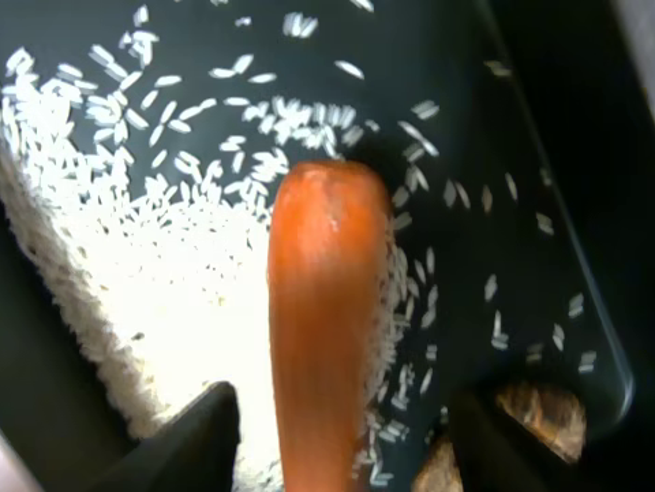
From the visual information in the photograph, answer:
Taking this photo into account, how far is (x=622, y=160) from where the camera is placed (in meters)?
0.12

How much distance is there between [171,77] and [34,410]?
0.344 ft

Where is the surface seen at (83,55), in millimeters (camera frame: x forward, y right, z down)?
(138, -75, -58)

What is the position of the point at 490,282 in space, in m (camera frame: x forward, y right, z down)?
(0.157, 0.059, 0.013)

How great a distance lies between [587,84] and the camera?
0.12 m

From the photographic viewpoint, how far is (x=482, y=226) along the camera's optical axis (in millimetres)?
154

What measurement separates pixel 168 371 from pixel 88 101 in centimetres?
9.1

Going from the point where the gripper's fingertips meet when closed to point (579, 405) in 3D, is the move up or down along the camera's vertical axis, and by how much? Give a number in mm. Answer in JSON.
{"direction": "down", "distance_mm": 23}

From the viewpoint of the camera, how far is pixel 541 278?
6.23 inches

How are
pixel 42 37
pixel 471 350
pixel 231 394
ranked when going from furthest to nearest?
pixel 471 350 > pixel 42 37 > pixel 231 394

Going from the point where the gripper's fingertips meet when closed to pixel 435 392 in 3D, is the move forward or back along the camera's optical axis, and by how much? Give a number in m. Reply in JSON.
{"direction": "forward", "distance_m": 0.067}

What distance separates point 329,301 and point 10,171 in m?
0.11

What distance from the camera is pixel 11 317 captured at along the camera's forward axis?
134 mm

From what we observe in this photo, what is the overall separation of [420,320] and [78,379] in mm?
116

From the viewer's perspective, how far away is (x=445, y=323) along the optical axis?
0.16 meters

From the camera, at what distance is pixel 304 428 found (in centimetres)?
10.0

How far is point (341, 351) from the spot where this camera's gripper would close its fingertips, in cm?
1.1

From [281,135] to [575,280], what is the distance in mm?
117

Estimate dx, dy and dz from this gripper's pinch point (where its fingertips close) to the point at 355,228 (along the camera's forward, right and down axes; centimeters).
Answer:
(0.1, 0.3, -3.8)

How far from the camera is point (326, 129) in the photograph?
14.6cm

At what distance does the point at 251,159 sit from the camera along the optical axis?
146 millimetres

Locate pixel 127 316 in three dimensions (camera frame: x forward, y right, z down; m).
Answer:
(0.149, -0.066, 0.023)

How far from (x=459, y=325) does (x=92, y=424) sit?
127mm

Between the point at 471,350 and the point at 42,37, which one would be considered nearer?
the point at 42,37

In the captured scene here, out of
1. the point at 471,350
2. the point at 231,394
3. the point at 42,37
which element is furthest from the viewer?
the point at 471,350

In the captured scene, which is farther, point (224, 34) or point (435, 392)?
point (435, 392)

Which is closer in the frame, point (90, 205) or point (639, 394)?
point (90, 205)
